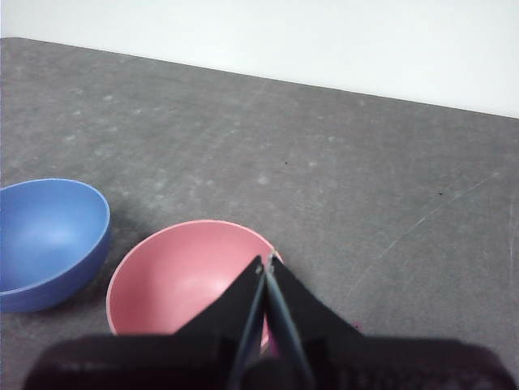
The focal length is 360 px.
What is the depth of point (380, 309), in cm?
38.1
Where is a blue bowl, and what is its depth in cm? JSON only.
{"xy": [45, 239], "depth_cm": 40.9}
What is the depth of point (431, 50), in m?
0.681
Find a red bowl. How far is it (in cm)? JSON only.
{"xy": [182, 277], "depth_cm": 37.0}
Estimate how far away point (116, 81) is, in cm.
74.2
